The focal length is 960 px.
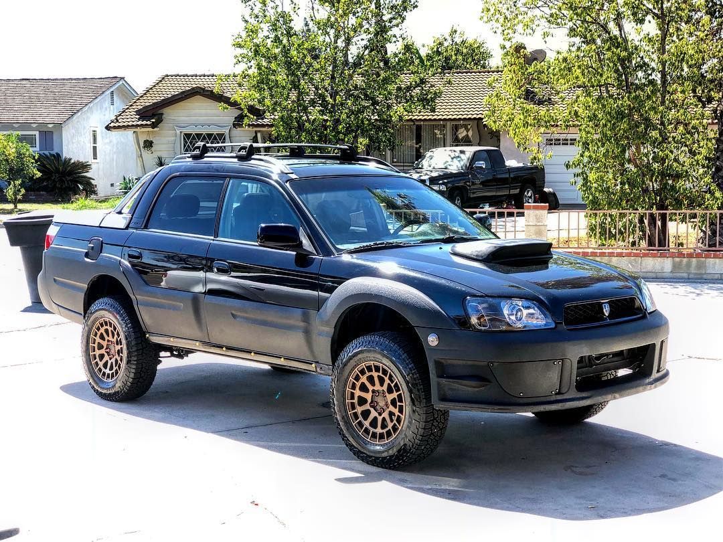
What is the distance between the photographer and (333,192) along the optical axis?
22.1 ft

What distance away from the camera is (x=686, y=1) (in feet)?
55.8

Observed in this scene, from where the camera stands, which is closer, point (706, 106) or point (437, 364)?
point (437, 364)

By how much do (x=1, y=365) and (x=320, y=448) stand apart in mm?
4141

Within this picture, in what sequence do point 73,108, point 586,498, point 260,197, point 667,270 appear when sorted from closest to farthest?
point 586,498 → point 260,197 → point 667,270 → point 73,108

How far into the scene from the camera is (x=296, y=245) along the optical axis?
20.7ft

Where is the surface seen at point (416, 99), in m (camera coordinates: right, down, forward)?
(1.51, -4.75, 26.61)

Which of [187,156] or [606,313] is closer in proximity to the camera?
[606,313]

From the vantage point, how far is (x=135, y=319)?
292 inches

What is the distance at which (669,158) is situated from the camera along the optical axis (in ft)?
57.4

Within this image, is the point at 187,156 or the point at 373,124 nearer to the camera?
the point at 187,156

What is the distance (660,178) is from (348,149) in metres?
11.4

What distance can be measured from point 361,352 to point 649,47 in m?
13.6

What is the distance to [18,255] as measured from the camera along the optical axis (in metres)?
19.8

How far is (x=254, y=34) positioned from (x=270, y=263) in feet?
63.2

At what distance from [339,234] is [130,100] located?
1889 inches

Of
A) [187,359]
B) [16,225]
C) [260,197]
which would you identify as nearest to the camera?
[260,197]

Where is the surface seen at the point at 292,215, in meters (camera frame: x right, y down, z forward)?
(-0.47, -0.37, 6.52)

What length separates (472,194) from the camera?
24000 mm

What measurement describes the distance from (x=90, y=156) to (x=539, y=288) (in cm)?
4237

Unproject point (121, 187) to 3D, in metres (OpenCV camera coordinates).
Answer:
(-9.43, -3.30, 37.81)

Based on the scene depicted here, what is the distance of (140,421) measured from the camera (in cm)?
696

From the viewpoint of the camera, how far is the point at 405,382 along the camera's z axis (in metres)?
5.51
